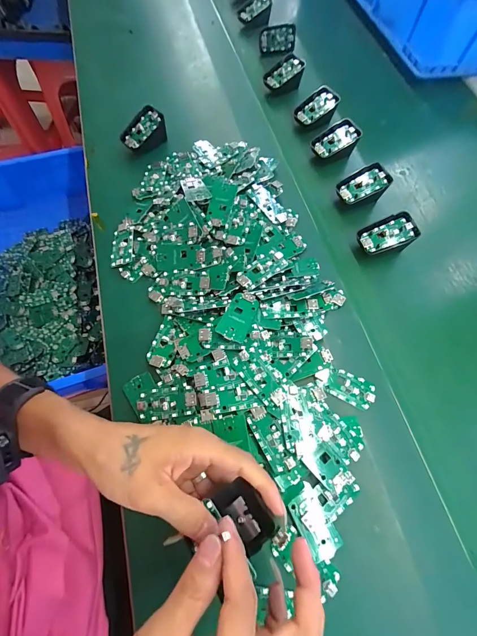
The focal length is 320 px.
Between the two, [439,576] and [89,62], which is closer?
[439,576]

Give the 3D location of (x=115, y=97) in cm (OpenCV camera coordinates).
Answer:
(-30.8, -54.9, 79.5)

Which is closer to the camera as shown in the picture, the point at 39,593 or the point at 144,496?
the point at 144,496

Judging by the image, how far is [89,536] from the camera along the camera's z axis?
349mm

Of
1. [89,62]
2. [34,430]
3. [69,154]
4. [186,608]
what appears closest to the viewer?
[186,608]

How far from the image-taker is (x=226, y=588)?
186 millimetres

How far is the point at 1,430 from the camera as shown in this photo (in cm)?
25.8

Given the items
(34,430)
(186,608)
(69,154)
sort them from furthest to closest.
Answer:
(69,154), (34,430), (186,608)

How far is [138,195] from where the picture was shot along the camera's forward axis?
17.53 inches

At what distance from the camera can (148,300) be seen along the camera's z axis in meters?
0.39

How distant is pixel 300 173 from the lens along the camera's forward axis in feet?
1.60

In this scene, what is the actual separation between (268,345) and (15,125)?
1.56 m

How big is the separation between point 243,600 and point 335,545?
5.61 inches

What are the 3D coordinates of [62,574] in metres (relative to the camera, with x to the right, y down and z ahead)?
(-0.180, 0.263, 0.326)

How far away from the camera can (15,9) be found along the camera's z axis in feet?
3.62

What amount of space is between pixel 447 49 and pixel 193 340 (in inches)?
26.47

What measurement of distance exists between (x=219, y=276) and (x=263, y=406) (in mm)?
158

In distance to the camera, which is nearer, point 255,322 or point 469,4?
point 255,322

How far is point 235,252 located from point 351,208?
8.15 inches

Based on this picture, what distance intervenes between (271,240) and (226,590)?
0.34 m

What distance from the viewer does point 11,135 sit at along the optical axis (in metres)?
1.33

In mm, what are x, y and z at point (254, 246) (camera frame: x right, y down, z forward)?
(19, -88, 392)

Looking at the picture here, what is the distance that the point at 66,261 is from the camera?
0.80 metres
